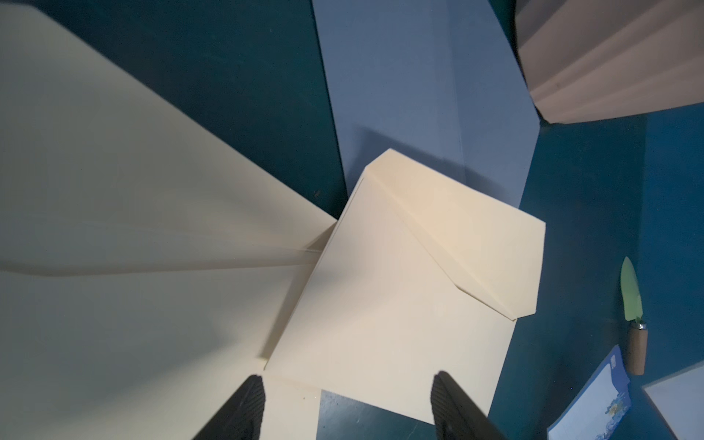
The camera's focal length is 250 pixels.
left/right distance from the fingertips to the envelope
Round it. Around 0.03 meters to the right.
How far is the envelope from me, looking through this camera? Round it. Estimated at 0.16 meters.
